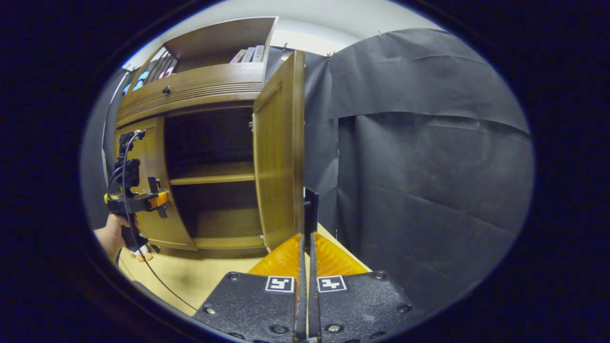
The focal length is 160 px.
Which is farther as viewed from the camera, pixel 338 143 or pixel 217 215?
pixel 338 143

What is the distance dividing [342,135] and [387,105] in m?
0.488

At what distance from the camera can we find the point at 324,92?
1.052 m

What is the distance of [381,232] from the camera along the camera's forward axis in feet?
2.243

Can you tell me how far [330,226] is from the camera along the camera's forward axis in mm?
1291

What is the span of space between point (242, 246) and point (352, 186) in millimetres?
778

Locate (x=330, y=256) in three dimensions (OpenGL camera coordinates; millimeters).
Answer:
(17, -67, -95)

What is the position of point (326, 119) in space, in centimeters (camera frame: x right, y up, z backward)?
(16.1, 49.1, -110.4)

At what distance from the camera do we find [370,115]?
67.8cm

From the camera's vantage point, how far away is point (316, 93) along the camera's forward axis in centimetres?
103.9

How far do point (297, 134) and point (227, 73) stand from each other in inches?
14.71

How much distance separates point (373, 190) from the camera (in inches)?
28.46

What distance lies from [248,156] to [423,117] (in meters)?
0.791

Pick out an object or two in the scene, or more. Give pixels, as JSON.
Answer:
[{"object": "cable", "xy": [165, 285]}, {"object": "light wooden table", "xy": [190, 277]}]

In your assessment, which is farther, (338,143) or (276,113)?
(338,143)

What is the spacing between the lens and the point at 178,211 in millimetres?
336

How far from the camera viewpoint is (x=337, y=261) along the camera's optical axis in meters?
0.088

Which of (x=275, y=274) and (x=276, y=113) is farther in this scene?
(x=276, y=113)
